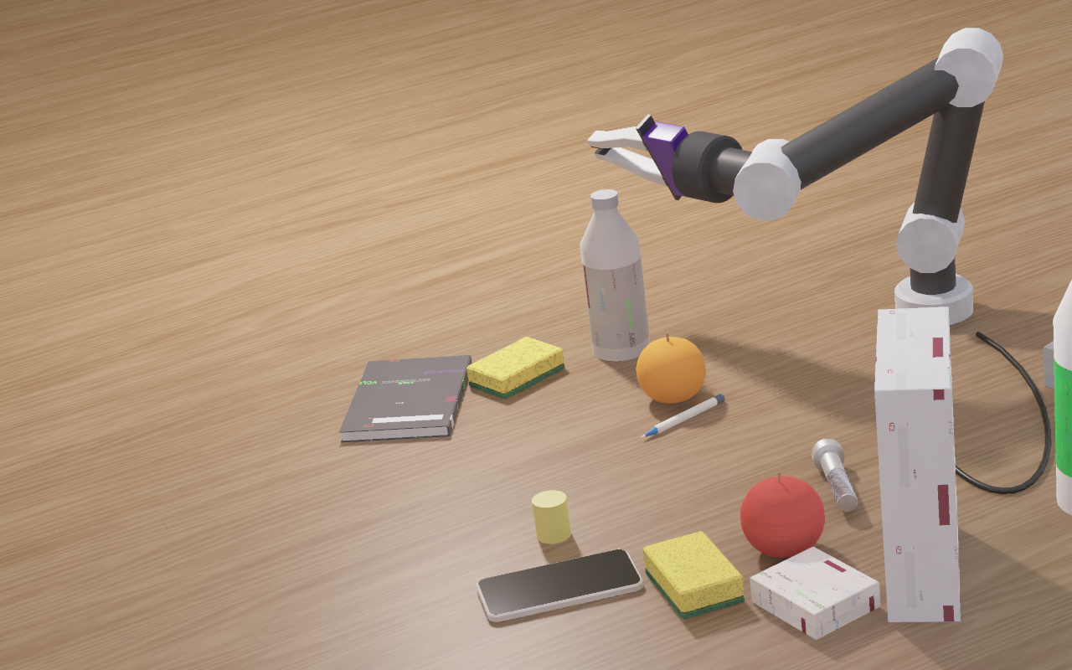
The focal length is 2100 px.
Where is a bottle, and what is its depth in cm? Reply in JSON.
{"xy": [613, 282], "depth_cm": 232.5}
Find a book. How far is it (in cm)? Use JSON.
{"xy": [406, 399], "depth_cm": 231.1}
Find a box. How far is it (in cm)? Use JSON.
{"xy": [815, 592], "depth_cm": 182.8}
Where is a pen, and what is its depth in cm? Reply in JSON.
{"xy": [685, 415], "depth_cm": 220.7}
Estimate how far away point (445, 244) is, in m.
2.75
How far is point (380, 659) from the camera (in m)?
1.86
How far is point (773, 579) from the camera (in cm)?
185.6
